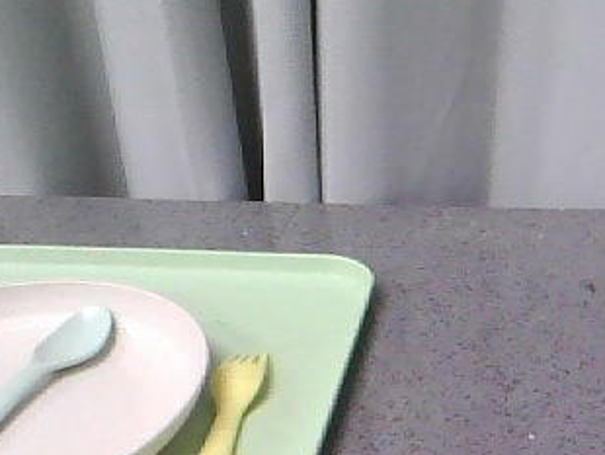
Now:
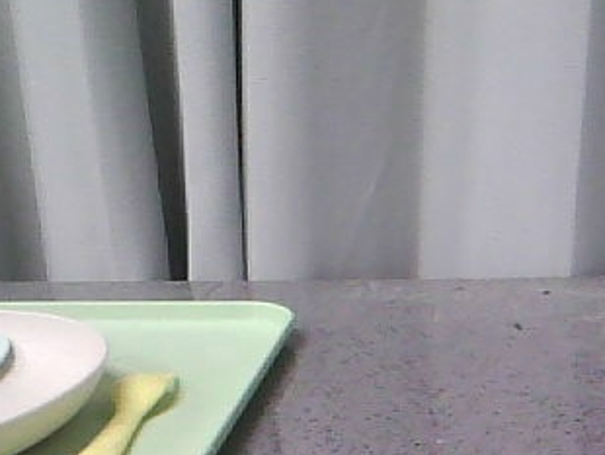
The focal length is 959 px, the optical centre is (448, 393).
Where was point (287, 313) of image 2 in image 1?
[367, 273]
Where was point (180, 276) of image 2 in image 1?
[257, 196]
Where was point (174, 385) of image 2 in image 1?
[268, 367]
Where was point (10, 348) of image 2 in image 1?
[112, 322]
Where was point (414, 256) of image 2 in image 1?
[489, 180]
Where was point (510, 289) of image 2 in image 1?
[585, 228]
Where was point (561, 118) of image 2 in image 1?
out of view
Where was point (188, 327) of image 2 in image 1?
[271, 279]
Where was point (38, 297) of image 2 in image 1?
[123, 222]
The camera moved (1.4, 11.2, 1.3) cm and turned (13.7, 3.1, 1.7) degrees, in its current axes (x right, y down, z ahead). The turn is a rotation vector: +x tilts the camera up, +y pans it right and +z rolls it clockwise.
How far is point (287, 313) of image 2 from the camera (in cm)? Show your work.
Match in image 1: (367, 273)
Lens distortion: small
With the camera's turn undone = (367, 273) rotated by (-13.7, -3.1, -1.7) degrees = (314, 507)
Shift in y = 507 - 313 = 194 px
Pixels from centre = 507 - 393 = 114 px
Depth = (focal length · move down - pixels from centre · move ahead) / shift = (959 · 11.2 - 114 · 1.3) / 194 = (10740.8 - 148.2) / 194 = 10592.6 / 194 = 54.6 cm
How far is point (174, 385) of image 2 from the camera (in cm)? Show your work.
Match in image 1: (268, 367)
Lens distortion: small
With the camera's turn undone = (268, 367) rotated by (-13.7, -3.1, -1.7) degrees = (211, 607)
Shift in y = 607 - 385 = 222 px
Pixels from centre = 607 - 393 = 214 px
Depth = (focal length · move down - pixels from centre · move ahead) / shift = (959 · 11.2 - 214 · 1.3) / 222 = (10740.8 - 278.2) / 222 = 10462.6 / 222 = 47.1 cm
